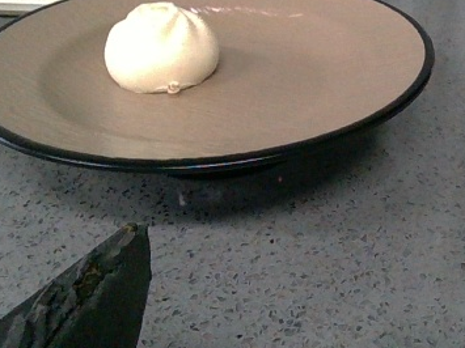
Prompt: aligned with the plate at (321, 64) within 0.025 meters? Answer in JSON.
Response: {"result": false}

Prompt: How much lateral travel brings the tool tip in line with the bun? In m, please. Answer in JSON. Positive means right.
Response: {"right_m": -0.078}

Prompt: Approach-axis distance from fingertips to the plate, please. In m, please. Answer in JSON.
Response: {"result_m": 0.193}

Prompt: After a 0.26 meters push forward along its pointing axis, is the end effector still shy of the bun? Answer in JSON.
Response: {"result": false}

